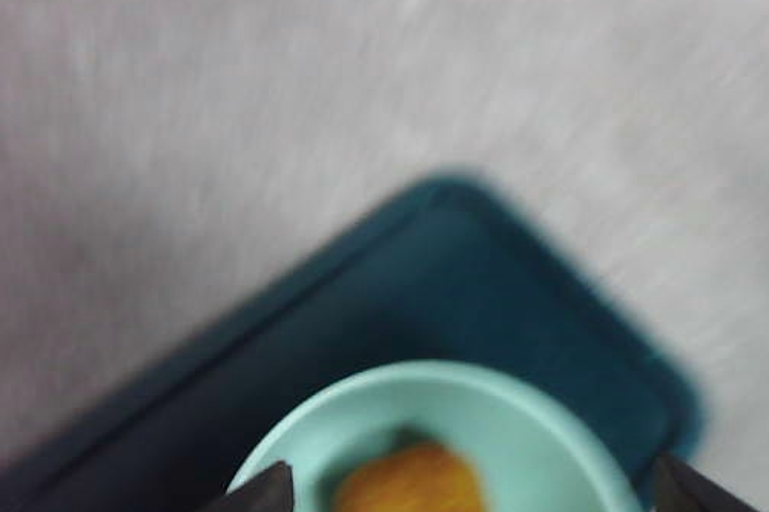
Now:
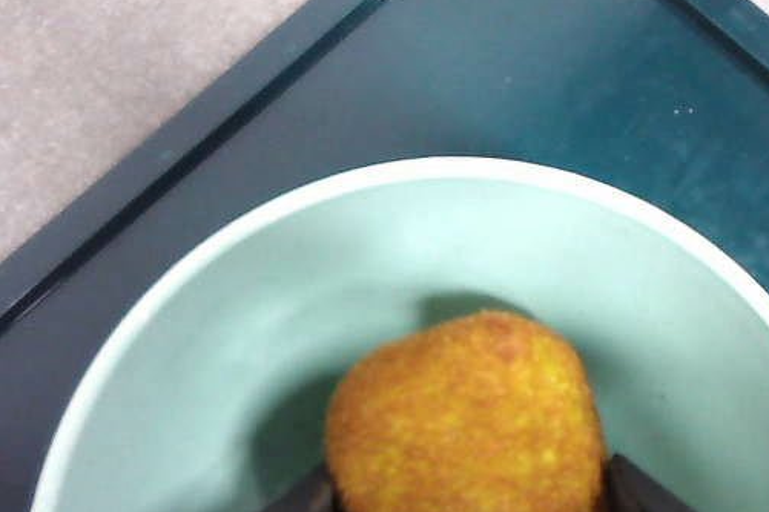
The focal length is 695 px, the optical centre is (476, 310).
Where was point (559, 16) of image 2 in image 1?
[474, 270]
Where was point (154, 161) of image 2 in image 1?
[215, 339]
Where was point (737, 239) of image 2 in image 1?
[572, 413]
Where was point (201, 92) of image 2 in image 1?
[250, 297]
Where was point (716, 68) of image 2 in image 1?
[563, 310]
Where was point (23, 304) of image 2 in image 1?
[117, 427]
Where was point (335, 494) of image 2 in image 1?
on the gripper
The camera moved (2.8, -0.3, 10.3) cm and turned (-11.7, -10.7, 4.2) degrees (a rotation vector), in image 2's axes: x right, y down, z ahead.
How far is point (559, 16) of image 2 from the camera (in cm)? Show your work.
Same point in image 1: (474, 270)
Lens distortion: small
Without the rotation = (474, 270) rotated by (11.7, 10.7, -4.2) degrees = (599, 117)
Shift in y = 117 - 16 = 101 px
Pixels from centre = 117 - 310 = -193 px
Depth = (focal length * move down - pixels from centre * move ahead) / shift = (695 * (-0.3) - (-193) * 10.3) / 101 = (-208.5 - (-1987.9)) / 101 = 1779.4 / 101 = 17.6 cm
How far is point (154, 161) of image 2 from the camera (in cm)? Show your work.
Same point in image 1: (215, 339)
Lens distortion: small
Without the rotation = (215, 339) rotated by (11.7, 10.7, -4.2) degrees = (351, 212)
Shift in x = 351 - 154 = 197 px
Pixels from centre = 351 - 476 = -125 px
Depth = (focal length * move right - pixels from centre * move ahead) / shift = (695 * 2.8 - (-125) * 10.3) / 197 = (1946 - (-1287.5)) / 197 = 3233.5 / 197 = 16.4 cm
